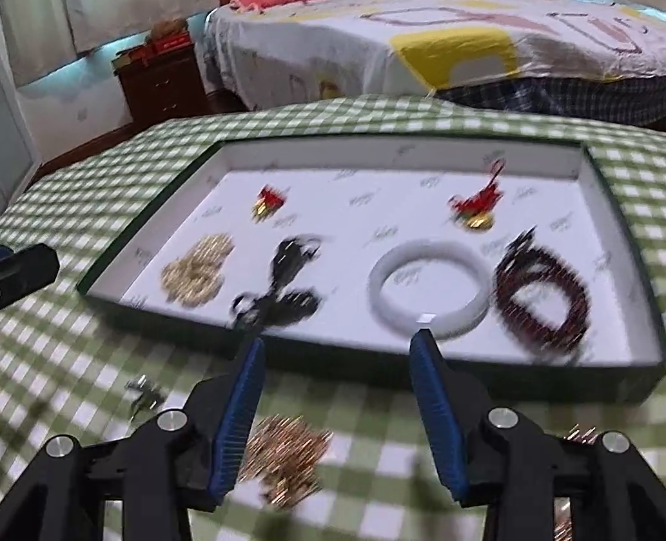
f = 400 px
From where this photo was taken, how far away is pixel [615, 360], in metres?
About 0.161 metres.
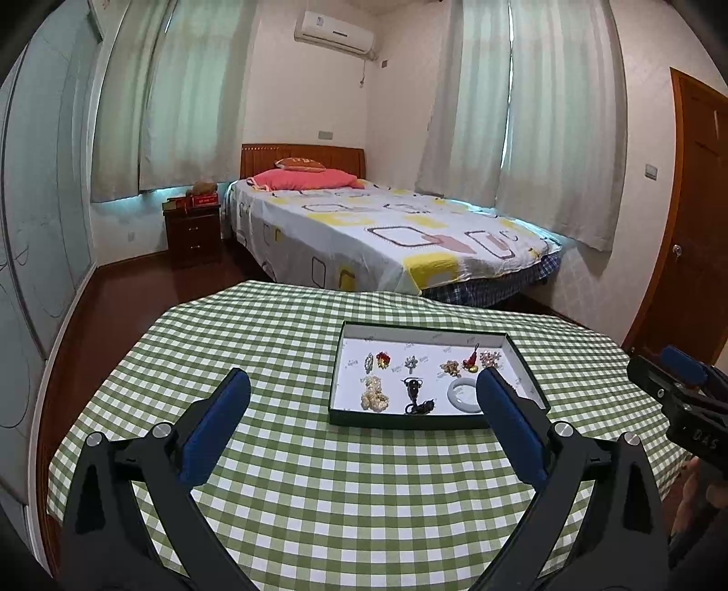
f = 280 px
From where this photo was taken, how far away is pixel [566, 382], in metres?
About 0.429 metres.
